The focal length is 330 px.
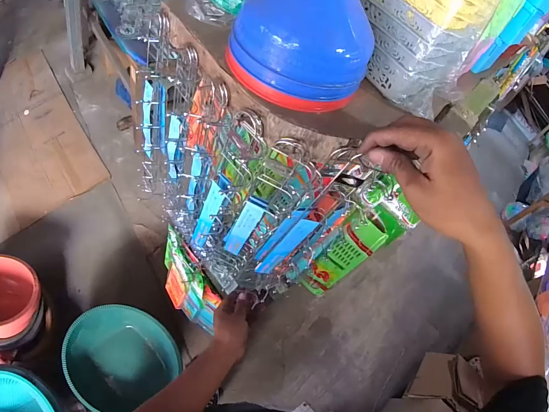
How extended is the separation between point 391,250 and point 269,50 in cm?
172.3

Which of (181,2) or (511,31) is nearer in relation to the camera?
(181,2)

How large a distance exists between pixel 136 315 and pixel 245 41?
37.68 inches

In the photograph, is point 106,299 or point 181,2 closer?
point 181,2

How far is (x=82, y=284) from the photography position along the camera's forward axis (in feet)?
4.029

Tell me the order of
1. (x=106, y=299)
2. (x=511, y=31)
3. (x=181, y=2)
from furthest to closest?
(x=106, y=299) → (x=511, y=31) → (x=181, y=2)

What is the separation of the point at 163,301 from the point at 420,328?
1.319 m

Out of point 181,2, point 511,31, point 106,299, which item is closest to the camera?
point 181,2

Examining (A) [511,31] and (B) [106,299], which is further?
(B) [106,299]

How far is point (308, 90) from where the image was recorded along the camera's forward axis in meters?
0.305

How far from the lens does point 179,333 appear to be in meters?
1.496

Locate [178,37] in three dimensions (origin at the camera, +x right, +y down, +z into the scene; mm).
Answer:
(-116, -198, 348)

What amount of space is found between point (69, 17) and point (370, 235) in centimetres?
177.1

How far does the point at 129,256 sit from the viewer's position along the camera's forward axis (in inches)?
53.62

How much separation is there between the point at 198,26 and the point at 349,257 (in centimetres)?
42.5

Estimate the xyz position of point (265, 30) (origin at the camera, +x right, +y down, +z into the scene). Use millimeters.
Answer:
(-8, -158, 270)

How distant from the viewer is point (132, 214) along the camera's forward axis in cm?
143.0

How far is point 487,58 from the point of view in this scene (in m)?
0.457

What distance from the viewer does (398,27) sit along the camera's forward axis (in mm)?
293

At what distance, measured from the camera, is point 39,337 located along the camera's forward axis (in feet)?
2.912

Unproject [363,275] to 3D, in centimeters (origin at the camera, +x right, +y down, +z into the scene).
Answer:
(47.0, 37.5, 170.0)

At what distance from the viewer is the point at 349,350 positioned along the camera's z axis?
4.845 ft

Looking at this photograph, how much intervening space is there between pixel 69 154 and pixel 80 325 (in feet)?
3.131
